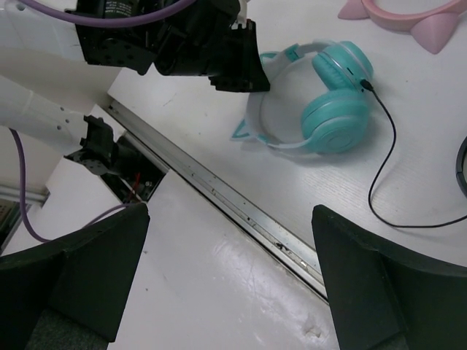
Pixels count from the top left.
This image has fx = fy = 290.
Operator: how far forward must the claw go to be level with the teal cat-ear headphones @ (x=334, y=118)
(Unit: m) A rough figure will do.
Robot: 0.19m
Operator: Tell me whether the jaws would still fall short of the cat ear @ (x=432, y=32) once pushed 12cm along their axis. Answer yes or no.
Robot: yes
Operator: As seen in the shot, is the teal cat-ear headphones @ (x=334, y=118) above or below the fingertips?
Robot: above
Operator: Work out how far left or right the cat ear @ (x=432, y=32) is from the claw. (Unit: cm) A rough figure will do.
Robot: 25cm right
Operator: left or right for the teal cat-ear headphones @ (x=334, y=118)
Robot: right
